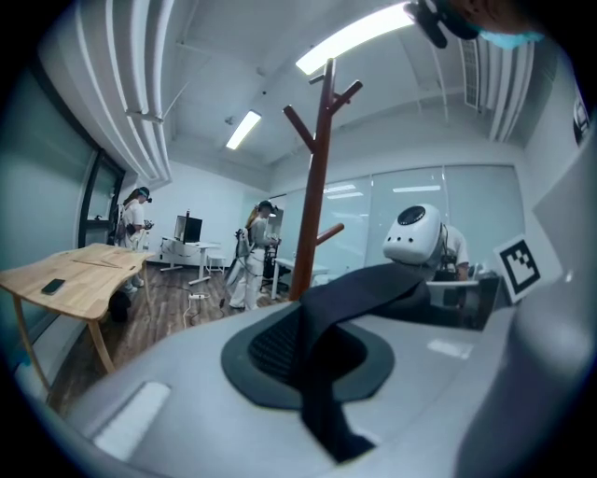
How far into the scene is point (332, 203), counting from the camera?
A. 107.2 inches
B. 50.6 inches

A

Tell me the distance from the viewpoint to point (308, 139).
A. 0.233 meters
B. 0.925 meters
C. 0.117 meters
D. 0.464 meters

A

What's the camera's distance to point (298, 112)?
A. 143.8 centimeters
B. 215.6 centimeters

B

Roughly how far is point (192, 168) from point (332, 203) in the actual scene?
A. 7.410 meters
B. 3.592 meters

B

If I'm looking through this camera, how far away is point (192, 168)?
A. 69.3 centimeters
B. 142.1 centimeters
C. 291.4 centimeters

C

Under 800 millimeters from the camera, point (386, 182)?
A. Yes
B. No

B

